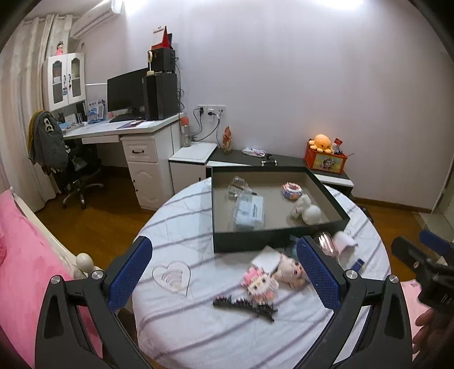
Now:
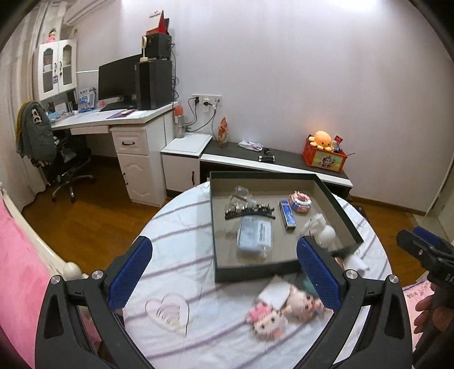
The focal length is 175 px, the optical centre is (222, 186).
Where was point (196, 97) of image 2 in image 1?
[201, 108]
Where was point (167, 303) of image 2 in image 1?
[172, 269]
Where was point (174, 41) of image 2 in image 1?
[178, 55]
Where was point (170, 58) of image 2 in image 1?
[175, 72]
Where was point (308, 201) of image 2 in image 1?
[299, 189]
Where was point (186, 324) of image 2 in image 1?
[187, 286]
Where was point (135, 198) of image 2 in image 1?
[144, 204]
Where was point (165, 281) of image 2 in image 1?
[171, 251]
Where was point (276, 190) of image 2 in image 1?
[271, 182]
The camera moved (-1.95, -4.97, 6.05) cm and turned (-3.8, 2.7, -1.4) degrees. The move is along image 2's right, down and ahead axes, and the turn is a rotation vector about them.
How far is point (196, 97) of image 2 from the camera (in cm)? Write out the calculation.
Match in image 1: (201, 108)
Lens distortion: too large to triangulate
Estimated depth ≈ 125.4 cm
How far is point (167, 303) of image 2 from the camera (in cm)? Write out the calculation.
Match in image 1: (172, 269)
Lens distortion: too large to triangulate
Estimated depth ≈ 19.9 cm
